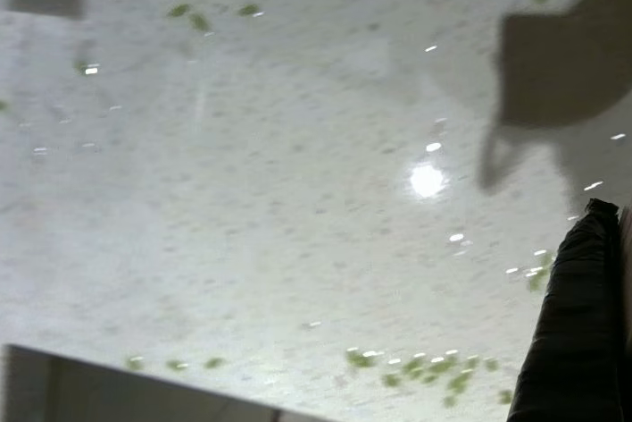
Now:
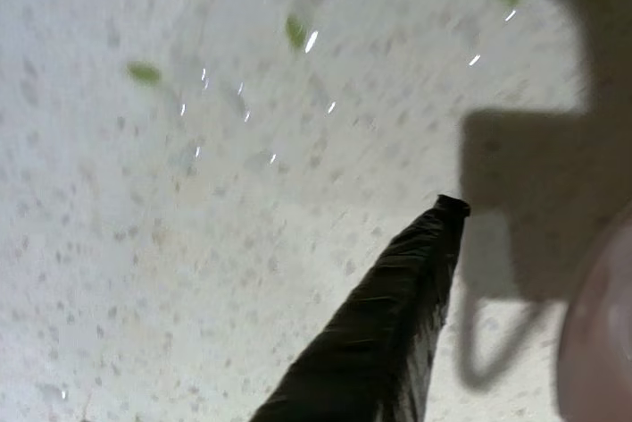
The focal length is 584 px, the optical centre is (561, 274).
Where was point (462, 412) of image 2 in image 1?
[241, 299]
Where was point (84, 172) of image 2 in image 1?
out of view
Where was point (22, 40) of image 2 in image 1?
out of view
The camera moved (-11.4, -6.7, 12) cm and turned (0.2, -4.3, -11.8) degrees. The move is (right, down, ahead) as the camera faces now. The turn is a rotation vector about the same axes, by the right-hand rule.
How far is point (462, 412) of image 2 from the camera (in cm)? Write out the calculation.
Match in image 1: (241, 299)
Lens distortion: small
Corrected for the turn = (241, 299) rotated by (-0.2, 4.3, 11.8) degrees = (297, 241)
Disparity in y = 241 - 412 = -171 px
Pixels from centre = 241 - 274 = -33 px
Depth = (focal length · move down - pixels from centre · move ahead) / disparity = (584 · (-6.7) - (-33) · 12) / (-171) = (-3912.8 - (-396)) / (-171) = -3516.8 / (-171) = 20.6 cm
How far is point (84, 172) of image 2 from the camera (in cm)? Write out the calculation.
Match in image 1: out of view, so can't triangulate
Depth ≈ 17.8 cm
